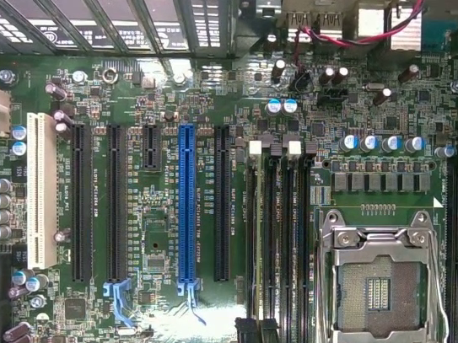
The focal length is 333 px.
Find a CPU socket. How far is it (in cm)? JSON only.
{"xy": [381, 291], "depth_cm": 20.2}
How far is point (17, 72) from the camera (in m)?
0.193
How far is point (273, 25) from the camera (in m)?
0.186
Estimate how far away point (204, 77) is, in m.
0.199
